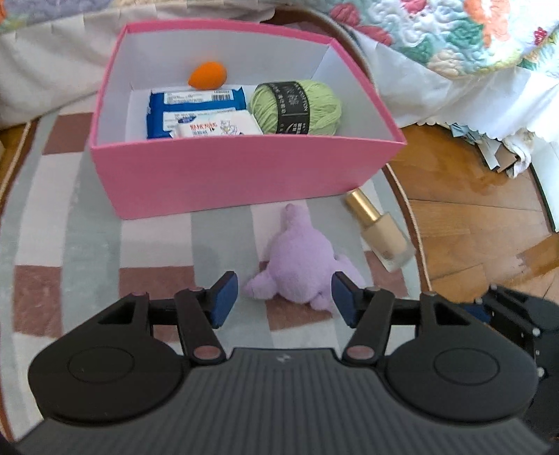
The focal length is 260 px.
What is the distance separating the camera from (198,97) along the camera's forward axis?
0.288 m

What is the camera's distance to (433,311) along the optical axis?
0.248 ft

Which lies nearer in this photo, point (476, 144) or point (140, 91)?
point (140, 91)

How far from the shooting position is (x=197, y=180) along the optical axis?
0.651 ft

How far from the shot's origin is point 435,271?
0.336m

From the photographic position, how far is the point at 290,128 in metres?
0.277

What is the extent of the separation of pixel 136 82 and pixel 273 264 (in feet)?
0.948

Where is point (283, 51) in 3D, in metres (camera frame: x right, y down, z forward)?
(0.003, -0.226, 0.307)

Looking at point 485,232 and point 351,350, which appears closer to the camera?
point 351,350

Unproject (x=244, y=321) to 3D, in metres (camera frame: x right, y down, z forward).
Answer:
(-0.033, 0.091, 0.218)

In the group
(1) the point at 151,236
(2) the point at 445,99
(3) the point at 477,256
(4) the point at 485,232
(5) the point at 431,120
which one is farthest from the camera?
(5) the point at 431,120

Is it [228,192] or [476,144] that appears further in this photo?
[476,144]

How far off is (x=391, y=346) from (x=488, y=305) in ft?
0.466

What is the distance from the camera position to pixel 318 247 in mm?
238

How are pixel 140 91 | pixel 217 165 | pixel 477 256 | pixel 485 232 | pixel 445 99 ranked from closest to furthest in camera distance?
pixel 217 165, pixel 140 91, pixel 445 99, pixel 477 256, pixel 485 232

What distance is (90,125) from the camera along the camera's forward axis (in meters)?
0.243

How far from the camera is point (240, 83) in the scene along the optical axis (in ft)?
1.120

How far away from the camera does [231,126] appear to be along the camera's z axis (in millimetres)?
239

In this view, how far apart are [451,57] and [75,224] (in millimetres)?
538

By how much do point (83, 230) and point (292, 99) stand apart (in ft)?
0.832

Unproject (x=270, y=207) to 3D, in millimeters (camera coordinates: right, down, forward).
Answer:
(-12, -11, 279)

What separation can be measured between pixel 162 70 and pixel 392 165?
0.376m

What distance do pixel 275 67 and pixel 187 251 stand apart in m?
0.278
